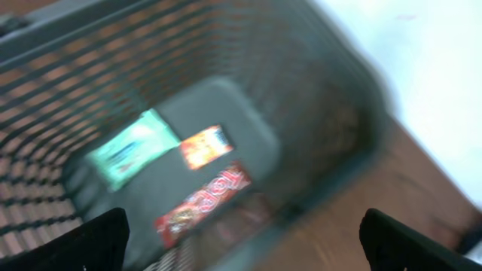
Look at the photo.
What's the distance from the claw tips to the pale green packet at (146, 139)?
about 37.1cm

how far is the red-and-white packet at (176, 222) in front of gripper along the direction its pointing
about 22.8cm

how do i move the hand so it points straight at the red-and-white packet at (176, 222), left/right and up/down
11.0cm to the left; 23.5cm down

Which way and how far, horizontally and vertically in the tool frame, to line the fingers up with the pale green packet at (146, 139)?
16.8cm to the left; 12.2cm down

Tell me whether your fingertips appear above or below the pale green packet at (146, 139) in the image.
below

